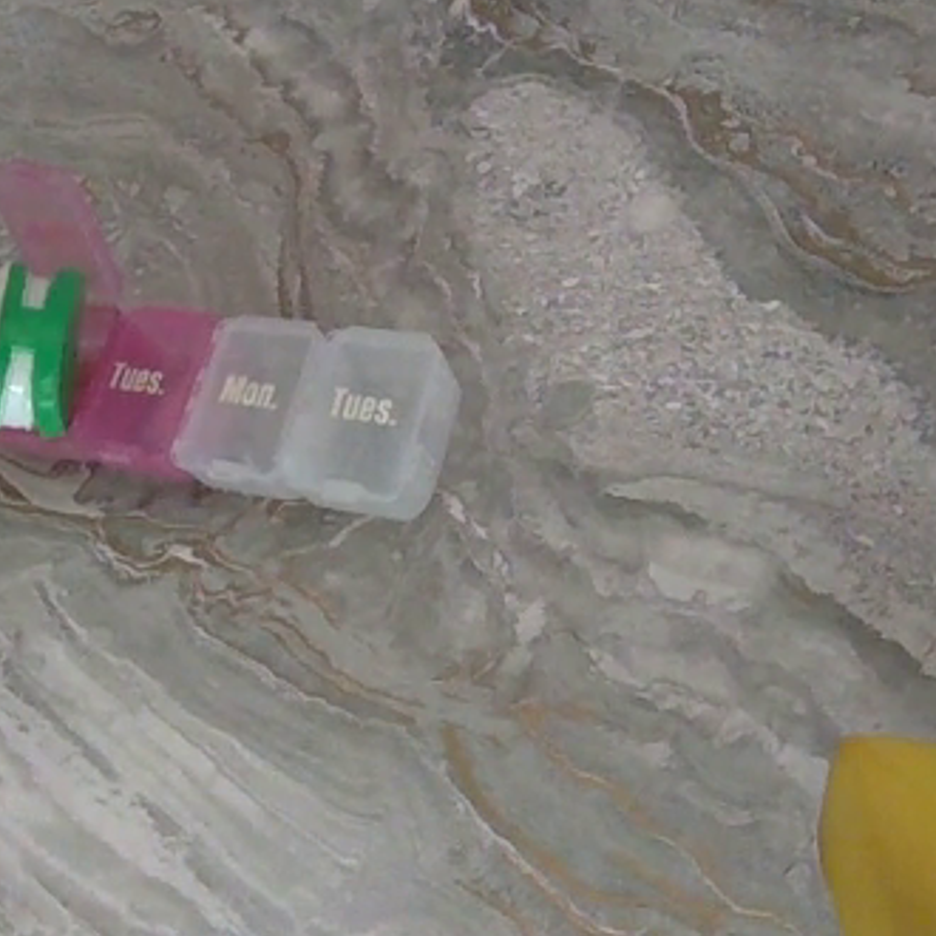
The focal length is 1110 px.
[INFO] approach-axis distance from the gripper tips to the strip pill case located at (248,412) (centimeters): 15.4
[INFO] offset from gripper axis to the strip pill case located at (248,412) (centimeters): left 3.2, down 4.1
